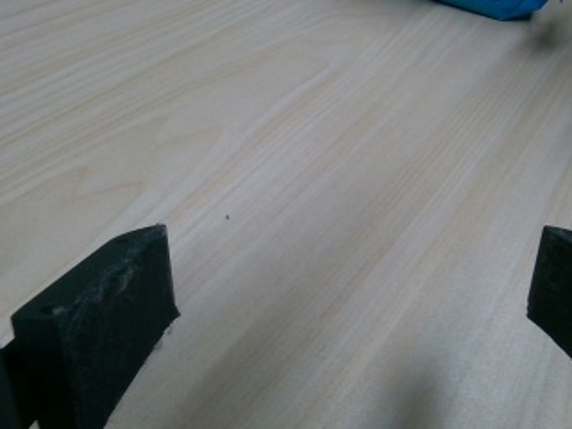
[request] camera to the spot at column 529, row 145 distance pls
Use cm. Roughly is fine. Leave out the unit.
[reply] 18
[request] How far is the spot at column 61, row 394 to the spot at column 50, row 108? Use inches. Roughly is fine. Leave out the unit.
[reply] 6
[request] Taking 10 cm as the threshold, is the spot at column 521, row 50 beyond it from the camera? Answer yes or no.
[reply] Yes.
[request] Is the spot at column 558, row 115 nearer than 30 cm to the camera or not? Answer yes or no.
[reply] Yes.
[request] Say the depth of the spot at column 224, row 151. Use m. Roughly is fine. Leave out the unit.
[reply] 0.16
